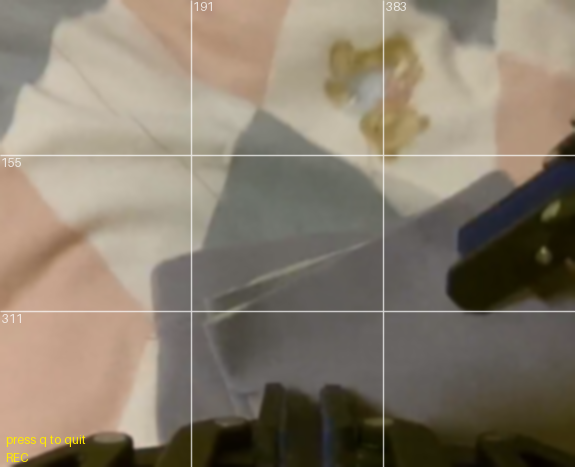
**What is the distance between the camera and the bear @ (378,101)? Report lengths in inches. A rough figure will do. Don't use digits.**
ten inches

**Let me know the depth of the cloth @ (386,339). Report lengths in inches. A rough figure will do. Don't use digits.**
seven inches

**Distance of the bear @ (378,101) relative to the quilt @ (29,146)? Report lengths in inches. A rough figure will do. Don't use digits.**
seven inches

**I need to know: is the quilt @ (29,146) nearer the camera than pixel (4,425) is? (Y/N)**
N

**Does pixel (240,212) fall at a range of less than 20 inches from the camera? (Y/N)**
Y

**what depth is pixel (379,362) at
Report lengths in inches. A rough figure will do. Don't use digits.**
seven inches

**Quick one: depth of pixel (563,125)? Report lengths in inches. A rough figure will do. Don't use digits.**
nine inches

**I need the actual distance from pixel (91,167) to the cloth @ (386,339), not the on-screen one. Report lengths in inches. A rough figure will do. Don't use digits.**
six inches

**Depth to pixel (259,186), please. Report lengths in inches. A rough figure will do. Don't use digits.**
nine inches

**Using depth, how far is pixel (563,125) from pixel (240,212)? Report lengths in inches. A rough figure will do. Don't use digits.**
six inches

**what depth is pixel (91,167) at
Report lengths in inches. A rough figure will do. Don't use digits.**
nine inches

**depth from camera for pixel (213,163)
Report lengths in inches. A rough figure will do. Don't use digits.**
nine inches

